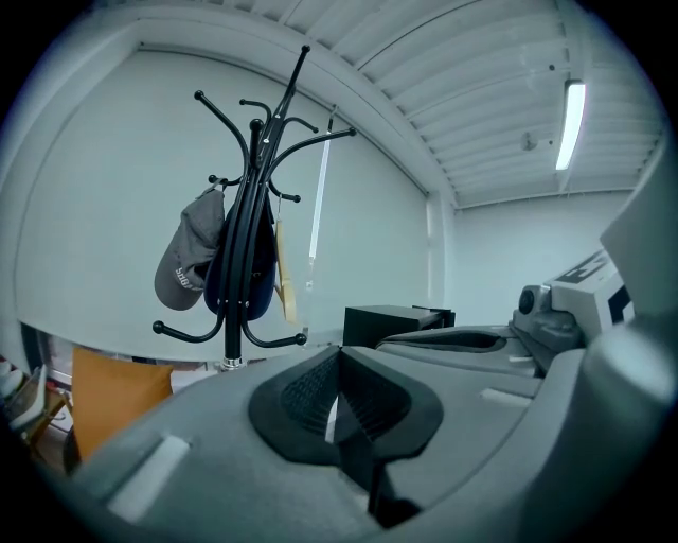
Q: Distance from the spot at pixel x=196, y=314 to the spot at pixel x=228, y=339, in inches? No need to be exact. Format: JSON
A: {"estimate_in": 18}
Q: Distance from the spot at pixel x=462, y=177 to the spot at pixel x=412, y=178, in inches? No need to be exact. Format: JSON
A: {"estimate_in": 42}
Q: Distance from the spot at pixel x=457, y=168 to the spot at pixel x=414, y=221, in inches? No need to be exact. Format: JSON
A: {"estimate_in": 50}
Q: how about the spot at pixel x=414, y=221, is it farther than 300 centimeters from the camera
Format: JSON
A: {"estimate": false}
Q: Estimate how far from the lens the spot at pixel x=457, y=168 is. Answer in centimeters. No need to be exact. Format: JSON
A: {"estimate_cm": 183}
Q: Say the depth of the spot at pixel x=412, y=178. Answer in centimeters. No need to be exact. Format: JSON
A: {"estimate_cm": 181}
